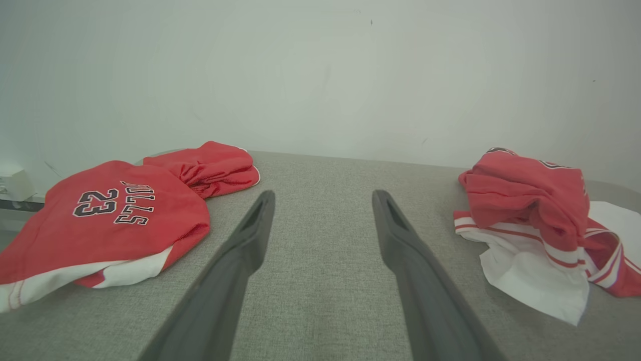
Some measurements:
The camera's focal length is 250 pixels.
the point at (124, 63) camera distance (millimetres) ... 527
far object the point at (459, 205) vs the point at (180, 281) ... point at (459, 205)
sensor-to-point at (315, 73) distance (millimetres) ... 542
distance the point at (74, 264) to the point at (296, 256) (millimetres) ... 177
camera-to-point at (154, 248) distance (millimetres) ... 215
distance from camera to the point at (74, 264) (millimetres) ... 175
the point at (296, 256) camera distance (millimetres) ... 235
3D dist the point at (459, 205) to the point at (180, 281) (millimetres) ... 346
